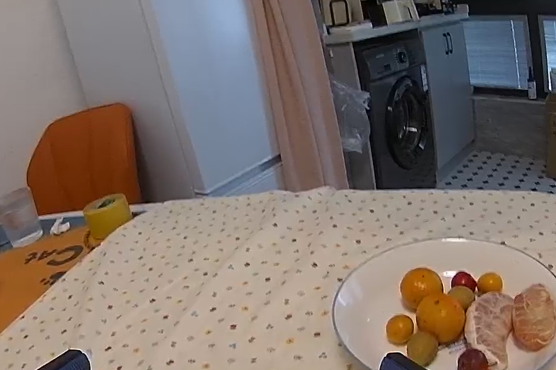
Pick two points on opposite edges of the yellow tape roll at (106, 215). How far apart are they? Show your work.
Actual span ≈ 7.7 cm
Opposite edges: (87, 224), (129, 208)
Apparent span = √((129 − 87)² + (224 − 208)²) = 45 px
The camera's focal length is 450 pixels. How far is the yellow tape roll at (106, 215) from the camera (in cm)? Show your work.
Depth = focal length × actual span ÷ apparent span = 450 × 7.7 ÷ 45 = 77.0 cm
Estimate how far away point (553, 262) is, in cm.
38.1
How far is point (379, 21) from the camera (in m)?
1.843
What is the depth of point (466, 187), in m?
2.158
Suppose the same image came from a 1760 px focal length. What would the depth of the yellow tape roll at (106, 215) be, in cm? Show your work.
Depth = focal length × actual span ÷ apparent span = 1760 × 7.7 ÷ 45 = 301.2 cm
